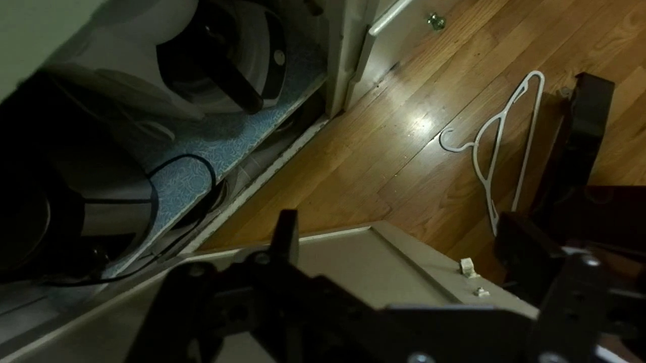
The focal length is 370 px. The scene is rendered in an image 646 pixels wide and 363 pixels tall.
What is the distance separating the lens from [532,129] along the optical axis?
36.37 inches

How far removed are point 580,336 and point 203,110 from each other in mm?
563

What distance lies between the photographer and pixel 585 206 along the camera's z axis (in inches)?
27.06

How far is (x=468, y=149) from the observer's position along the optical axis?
0.930 meters

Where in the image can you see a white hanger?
(502, 115)

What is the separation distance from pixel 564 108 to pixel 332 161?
1.956ft

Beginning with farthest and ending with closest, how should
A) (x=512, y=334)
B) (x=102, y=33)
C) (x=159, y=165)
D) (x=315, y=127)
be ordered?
(x=315, y=127) > (x=159, y=165) > (x=102, y=33) > (x=512, y=334)

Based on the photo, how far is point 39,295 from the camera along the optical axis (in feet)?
1.856

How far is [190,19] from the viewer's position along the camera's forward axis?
374mm

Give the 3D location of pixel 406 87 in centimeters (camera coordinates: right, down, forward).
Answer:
(20.2, -24.2, 93.4)

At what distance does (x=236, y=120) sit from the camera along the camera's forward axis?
58.8 cm

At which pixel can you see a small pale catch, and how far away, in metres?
(468,267), 0.357 metres

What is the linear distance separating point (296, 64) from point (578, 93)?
0.627m

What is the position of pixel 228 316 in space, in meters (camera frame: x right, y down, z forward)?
(-0.030, 0.041, 0.114)

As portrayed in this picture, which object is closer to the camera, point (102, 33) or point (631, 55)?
point (102, 33)

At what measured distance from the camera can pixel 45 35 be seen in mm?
126

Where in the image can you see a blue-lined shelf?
(194,168)

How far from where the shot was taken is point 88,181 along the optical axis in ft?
1.461

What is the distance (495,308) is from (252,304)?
2.76 inches

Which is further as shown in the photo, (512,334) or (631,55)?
(631,55)
